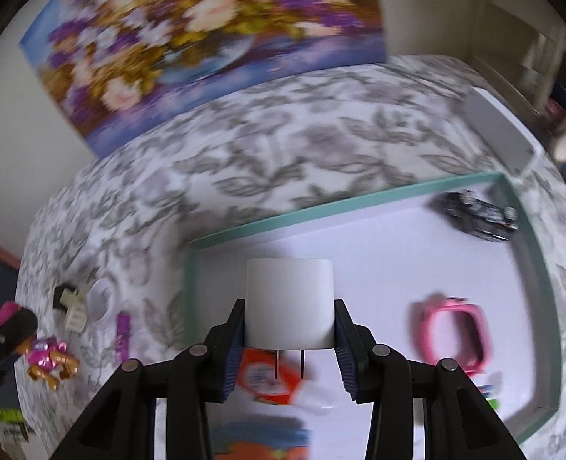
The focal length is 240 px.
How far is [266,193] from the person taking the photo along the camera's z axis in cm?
22.3

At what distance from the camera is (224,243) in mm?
192

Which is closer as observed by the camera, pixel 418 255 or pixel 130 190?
pixel 418 255

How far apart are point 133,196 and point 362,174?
10.88 inches

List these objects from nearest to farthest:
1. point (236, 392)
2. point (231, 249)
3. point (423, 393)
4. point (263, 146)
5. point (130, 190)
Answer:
point (423, 393), point (236, 392), point (231, 249), point (263, 146), point (130, 190)

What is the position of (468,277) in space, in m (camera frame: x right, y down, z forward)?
(0.147, 0.036, 0.142)

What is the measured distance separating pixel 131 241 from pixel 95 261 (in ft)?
0.288

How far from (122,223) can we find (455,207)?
371mm

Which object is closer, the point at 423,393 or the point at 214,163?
the point at 423,393

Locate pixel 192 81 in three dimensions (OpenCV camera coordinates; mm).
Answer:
(-146, -241, 306)

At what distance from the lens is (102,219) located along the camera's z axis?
291 millimetres

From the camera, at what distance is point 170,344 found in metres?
0.182

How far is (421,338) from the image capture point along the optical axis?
0.444 feet

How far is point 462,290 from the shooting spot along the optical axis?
0.460ft

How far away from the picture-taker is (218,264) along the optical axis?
0.201 m

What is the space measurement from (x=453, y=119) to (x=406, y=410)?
1.005 feet

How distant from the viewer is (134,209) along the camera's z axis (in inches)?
10.64

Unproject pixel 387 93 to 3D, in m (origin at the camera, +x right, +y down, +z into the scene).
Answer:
(0.135, -0.181, 0.251)

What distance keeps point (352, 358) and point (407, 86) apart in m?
0.342

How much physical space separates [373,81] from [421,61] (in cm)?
14.2

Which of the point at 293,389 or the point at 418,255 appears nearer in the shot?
the point at 293,389

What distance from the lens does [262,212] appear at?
0.691 ft

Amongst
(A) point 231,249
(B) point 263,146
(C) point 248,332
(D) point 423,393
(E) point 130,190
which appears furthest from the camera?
(E) point 130,190
